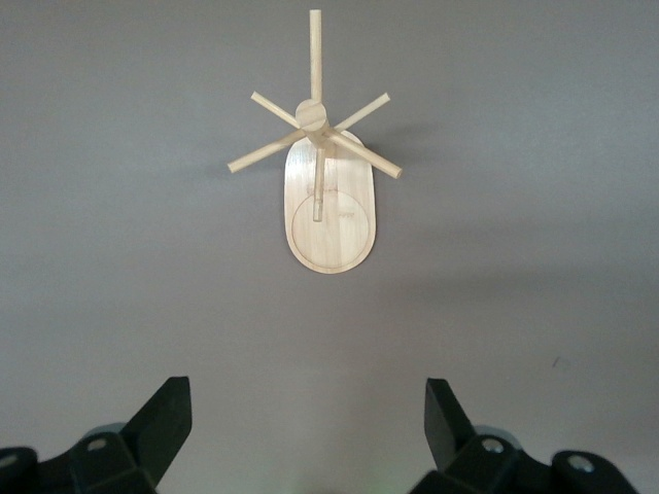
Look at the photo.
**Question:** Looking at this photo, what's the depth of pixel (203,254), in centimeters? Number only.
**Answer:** 63.3

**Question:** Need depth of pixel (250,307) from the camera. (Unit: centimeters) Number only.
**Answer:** 64.3

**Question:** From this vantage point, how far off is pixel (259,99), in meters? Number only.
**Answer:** 0.441

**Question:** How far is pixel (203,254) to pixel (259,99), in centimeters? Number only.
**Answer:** 28.7

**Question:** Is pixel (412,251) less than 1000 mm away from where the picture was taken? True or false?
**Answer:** true

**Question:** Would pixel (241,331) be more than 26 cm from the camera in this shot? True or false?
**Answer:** true

